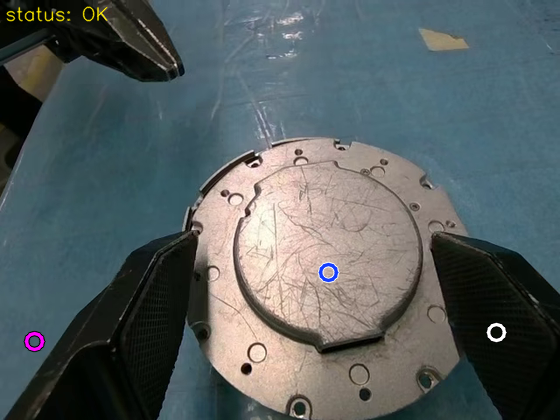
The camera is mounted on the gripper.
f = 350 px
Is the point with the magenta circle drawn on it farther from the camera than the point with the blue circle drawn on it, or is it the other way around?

the point with the magenta circle drawn on it

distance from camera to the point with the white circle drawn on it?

7.1cm

